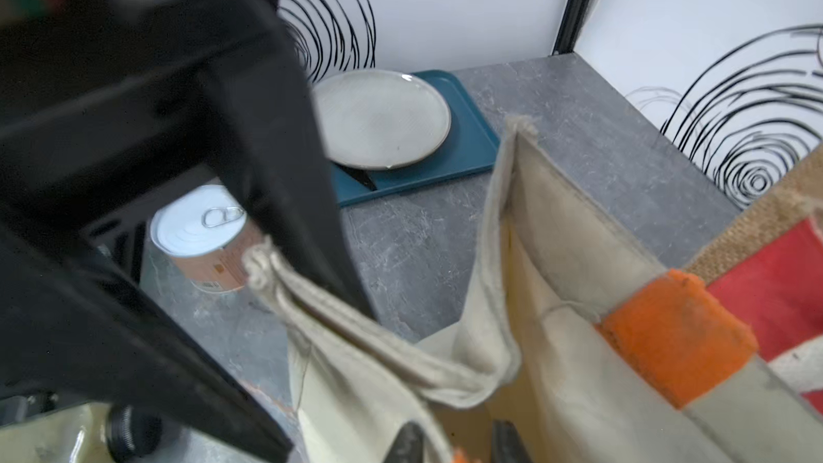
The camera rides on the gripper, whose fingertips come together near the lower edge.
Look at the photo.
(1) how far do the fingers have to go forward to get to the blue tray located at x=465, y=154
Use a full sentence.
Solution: The along-axis distance from the fingertips to the blue tray located at x=465, y=154 works out to 415 mm.
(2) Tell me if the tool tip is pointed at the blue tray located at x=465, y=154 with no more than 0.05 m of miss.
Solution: Yep
